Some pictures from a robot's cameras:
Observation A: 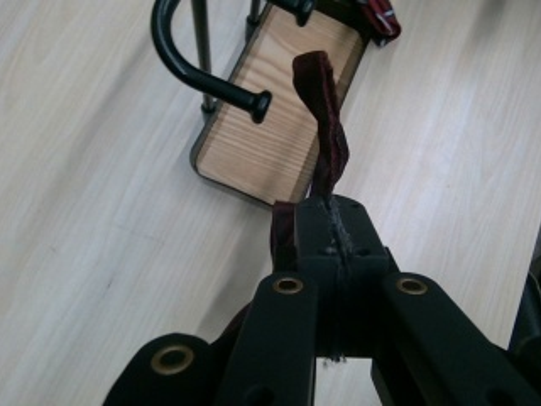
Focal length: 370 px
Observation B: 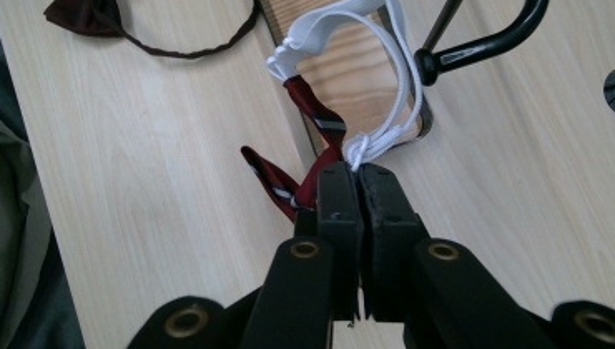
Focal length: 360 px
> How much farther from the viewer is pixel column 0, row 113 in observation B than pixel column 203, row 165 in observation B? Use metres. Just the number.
0.053
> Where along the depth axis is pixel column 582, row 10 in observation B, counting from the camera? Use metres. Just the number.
0.319
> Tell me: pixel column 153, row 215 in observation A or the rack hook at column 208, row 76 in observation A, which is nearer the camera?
rack hook at column 208, row 76 in observation A
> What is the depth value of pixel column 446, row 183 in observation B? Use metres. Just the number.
0.308
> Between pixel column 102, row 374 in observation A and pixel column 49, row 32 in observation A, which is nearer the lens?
pixel column 102, row 374 in observation A
